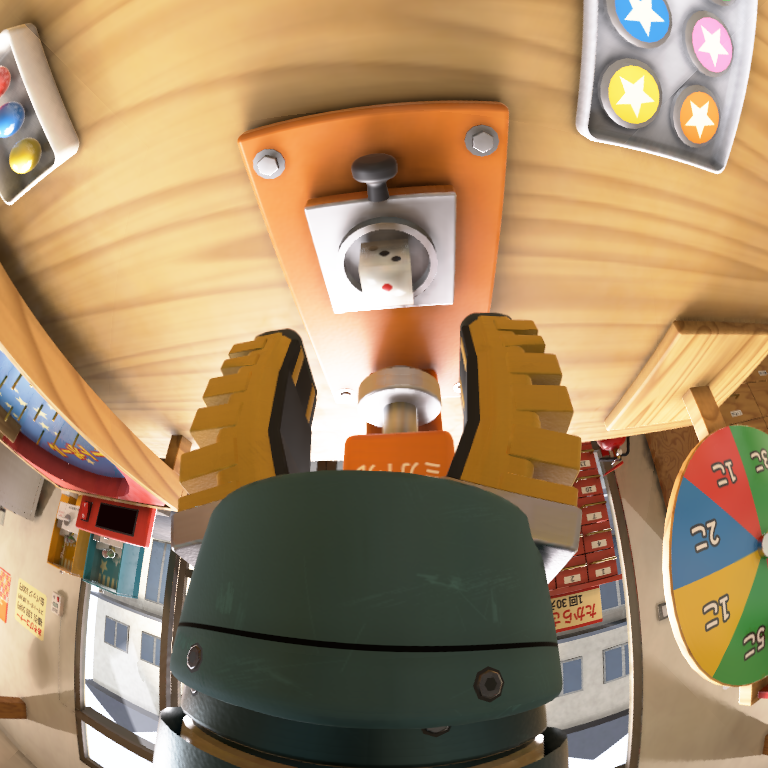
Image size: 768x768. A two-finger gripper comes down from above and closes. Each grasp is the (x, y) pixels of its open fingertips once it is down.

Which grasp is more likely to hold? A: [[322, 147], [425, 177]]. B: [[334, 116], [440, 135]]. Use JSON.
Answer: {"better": "A", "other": "misses"}

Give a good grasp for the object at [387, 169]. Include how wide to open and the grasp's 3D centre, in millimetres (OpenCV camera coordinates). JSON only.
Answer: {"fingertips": [[337, 166], [412, 158]], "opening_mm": 38, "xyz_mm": [-5, -110, 149]}

